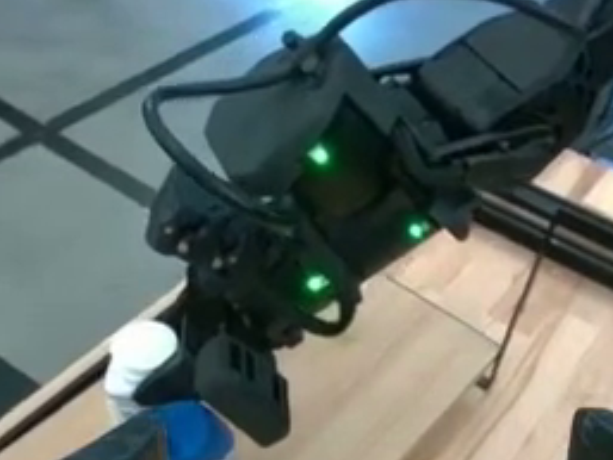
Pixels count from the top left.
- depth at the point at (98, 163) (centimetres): 222.6
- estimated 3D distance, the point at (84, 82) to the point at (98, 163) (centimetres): 45.6
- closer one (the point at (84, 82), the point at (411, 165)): point at (411, 165)
